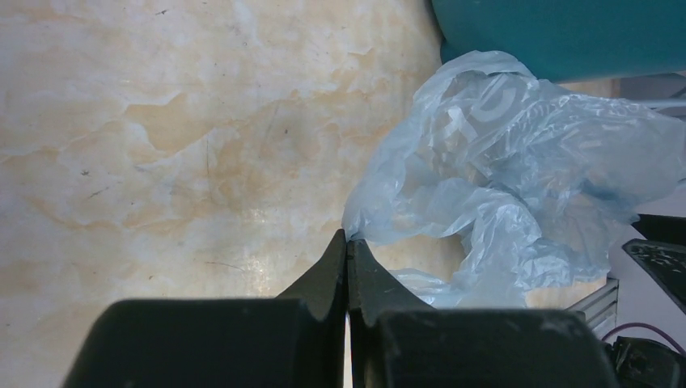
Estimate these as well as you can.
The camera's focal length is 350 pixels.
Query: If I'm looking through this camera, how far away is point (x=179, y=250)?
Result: 192 millimeters
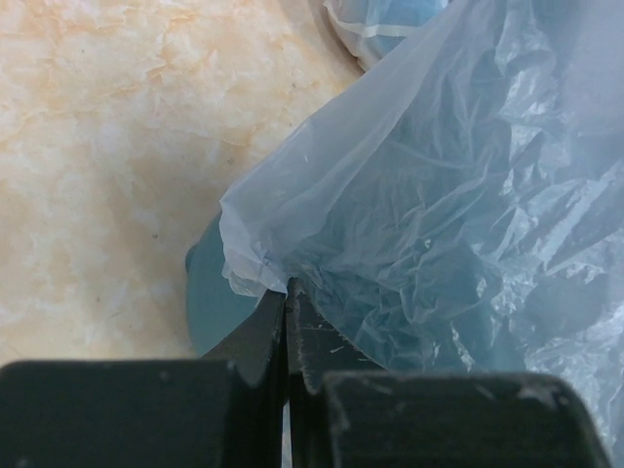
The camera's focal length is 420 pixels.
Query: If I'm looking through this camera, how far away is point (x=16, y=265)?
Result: 267 millimeters
